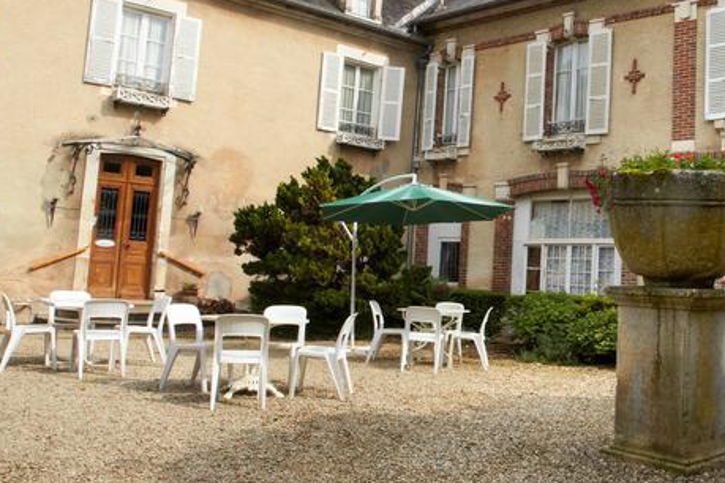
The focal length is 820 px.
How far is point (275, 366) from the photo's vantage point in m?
8.17

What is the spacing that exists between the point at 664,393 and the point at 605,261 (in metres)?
7.78

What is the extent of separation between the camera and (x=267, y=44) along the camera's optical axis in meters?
13.9

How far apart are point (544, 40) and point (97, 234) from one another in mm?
7314

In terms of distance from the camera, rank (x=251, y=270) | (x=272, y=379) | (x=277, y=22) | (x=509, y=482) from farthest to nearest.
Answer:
(x=277, y=22)
(x=251, y=270)
(x=272, y=379)
(x=509, y=482)

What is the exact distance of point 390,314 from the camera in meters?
11.6

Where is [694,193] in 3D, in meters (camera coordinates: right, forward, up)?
(1.77, 4.10, 0.25)

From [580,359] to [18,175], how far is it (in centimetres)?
795

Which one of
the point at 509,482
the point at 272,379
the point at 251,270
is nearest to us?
the point at 509,482

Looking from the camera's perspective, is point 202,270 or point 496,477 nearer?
point 496,477

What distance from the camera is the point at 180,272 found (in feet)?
43.7

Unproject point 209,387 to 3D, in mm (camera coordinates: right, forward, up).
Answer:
(-1177, 7140, -1177)

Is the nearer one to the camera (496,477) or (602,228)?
(496,477)

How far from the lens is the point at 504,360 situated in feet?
32.4

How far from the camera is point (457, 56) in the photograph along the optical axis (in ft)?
47.3

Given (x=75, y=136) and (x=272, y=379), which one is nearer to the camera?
(x=272, y=379)

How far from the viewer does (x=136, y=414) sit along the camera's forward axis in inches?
236

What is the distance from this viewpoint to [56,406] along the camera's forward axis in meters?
6.24

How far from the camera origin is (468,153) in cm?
1386

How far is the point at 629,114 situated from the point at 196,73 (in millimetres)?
6667

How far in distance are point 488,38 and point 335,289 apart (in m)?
5.54

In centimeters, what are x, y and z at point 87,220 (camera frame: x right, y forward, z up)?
(-372, 1261, 33)

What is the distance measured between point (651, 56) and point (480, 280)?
14.9ft
